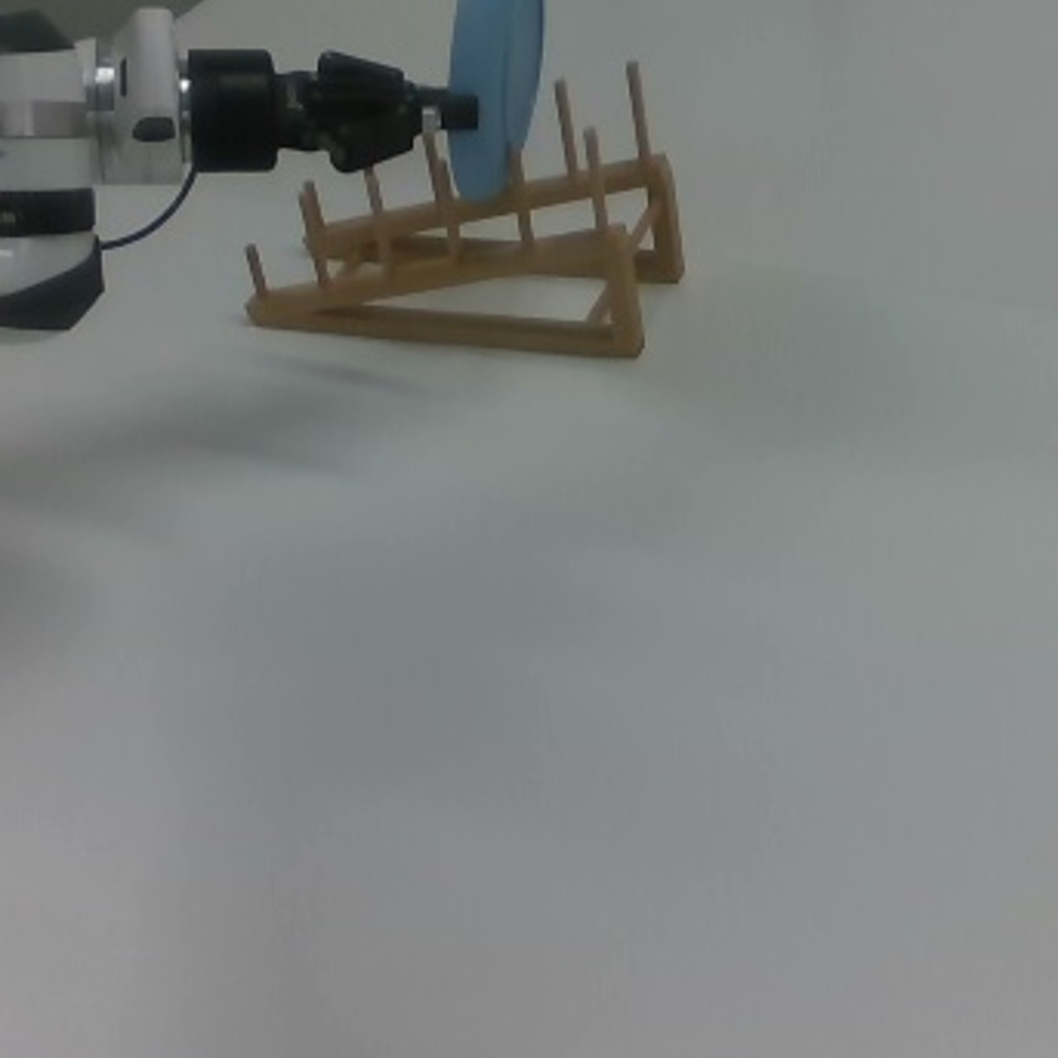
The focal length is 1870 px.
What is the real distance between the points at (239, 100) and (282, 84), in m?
0.054
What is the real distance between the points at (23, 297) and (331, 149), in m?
0.209
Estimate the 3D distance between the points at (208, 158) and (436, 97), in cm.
14.6
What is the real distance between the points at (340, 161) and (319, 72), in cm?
7.9
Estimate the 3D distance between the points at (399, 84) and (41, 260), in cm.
26.8
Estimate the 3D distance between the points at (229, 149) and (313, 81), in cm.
7.3
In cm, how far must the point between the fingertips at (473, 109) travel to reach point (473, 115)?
0.9
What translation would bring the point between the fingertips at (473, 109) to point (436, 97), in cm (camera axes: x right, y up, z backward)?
-2.2, 0.6, 1.6
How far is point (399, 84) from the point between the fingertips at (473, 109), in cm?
4.9
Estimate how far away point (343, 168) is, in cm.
111.6
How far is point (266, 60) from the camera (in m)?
1.131
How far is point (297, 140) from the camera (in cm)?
113.1
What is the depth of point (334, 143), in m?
1.109
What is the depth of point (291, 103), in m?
1.141
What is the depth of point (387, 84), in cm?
117.2
